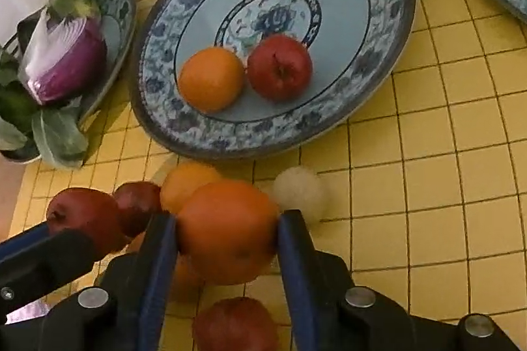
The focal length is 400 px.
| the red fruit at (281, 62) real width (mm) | 30 |
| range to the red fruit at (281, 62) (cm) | 17.9 |
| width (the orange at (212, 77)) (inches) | 1.4 |
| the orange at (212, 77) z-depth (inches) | 7.7 |
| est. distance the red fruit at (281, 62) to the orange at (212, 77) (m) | 0.036 |
